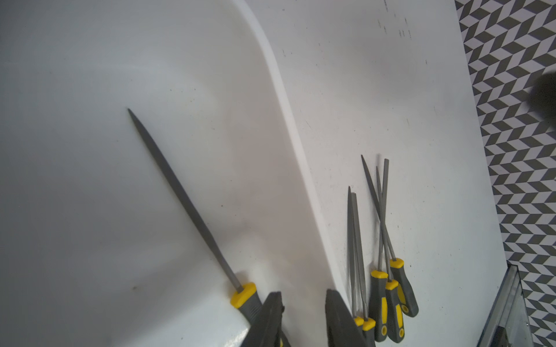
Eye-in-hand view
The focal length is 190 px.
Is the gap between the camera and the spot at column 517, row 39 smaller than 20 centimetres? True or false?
False.

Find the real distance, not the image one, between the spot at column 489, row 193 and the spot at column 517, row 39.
About 0.334 metres.

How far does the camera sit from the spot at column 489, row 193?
Somewhere near 0.482 metres.

